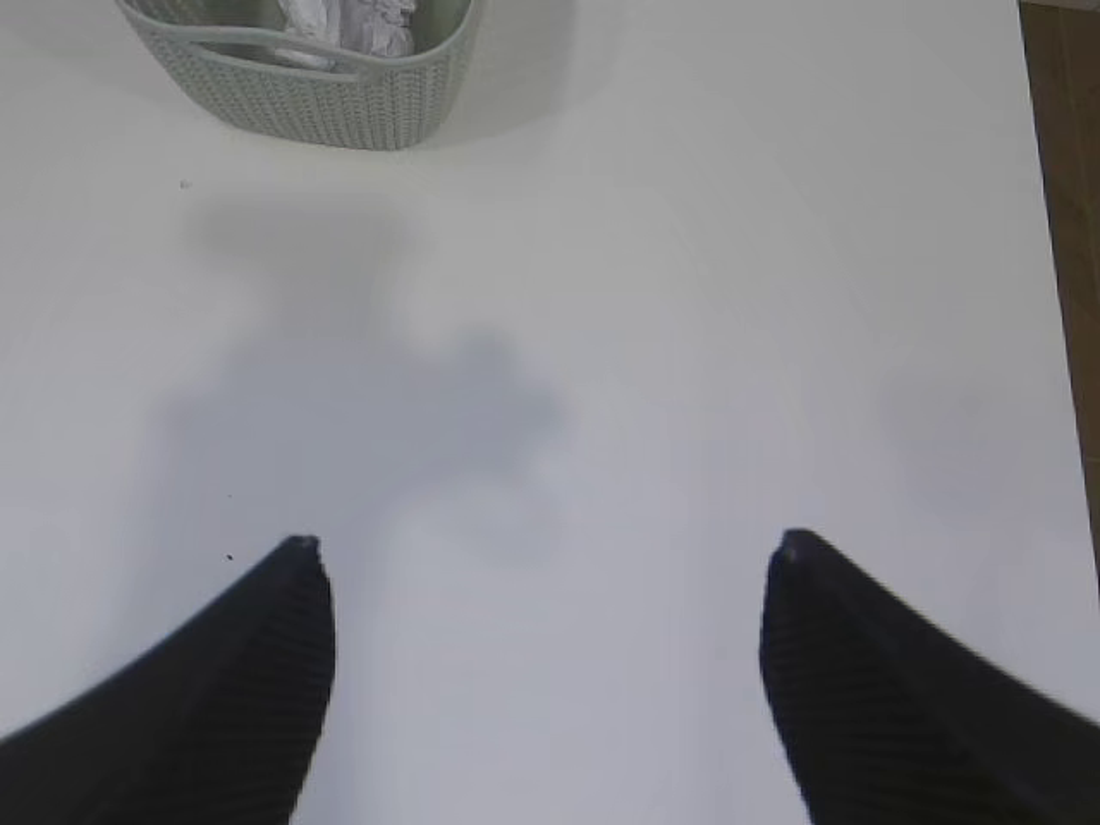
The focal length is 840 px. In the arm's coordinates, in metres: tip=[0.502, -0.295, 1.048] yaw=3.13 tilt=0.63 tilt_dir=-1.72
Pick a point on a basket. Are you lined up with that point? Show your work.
Basket: pixel (310, 86)
Where the gripper would land if lowered vertically: (478, 551)
Offset right in the picture ≈ -0.073 m
Offset up in the picture ≈ 0.193 m
Picture right, in the arm's axes = (cos(yaw), sin(yaw)) = (cos(3.13), sin(3.13)) = (-1.000, 0.012)
Picture up, in the arm's axes = (-sin(yaw), cos(yaw)) = (-0.012, -1.000)
Move = offset right * picture right + offset up * picture up = -0.073 * (-1.000, 0.012) + 0.193 * (-0.012, -1.000) = (0.071, -0.194) m
Goal = tip + move = (0.502, -0.295) + (0.071, -0.194) = (0.573, -0.489) m
Distance to move = sqrt(0.071^2 + (-0.194)^2) = 0.207 m
Lined up (within 0.02 m)? 0.207 >= 0.02, so no
